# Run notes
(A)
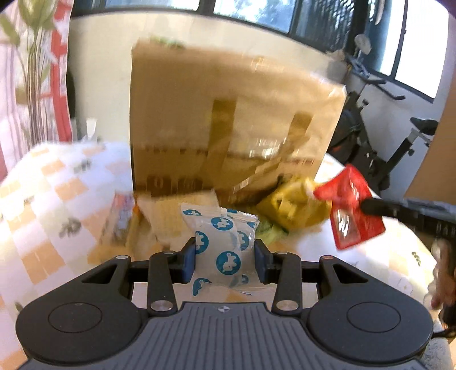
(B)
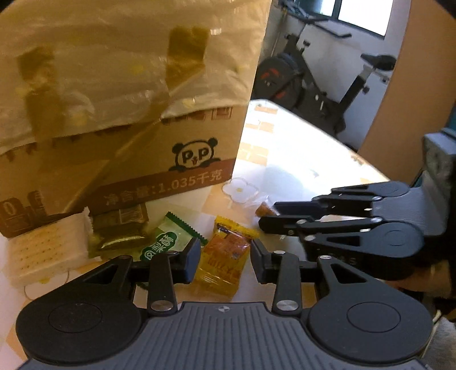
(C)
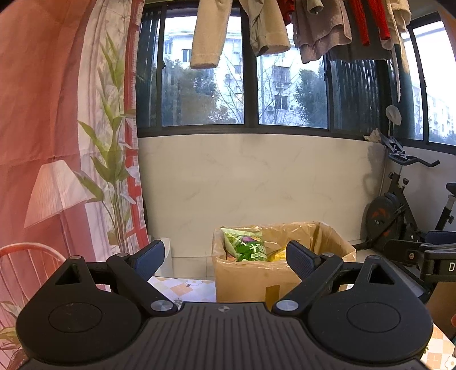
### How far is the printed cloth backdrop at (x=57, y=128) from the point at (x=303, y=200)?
~65.7 inches.

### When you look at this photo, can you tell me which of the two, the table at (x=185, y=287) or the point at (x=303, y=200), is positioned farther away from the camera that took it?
The point at (x=303, y=200).

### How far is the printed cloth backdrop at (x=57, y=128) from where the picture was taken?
~14.4 inches.

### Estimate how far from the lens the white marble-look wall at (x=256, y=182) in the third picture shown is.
~62.7 inches.

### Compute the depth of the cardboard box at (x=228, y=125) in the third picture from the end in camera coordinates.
~10.1 inches.

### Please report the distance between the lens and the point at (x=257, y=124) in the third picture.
~64.3 inches.

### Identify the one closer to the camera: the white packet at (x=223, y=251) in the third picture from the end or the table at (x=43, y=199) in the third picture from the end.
The white packet.

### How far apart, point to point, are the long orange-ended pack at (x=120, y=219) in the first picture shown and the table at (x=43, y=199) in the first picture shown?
~7.2 inches.

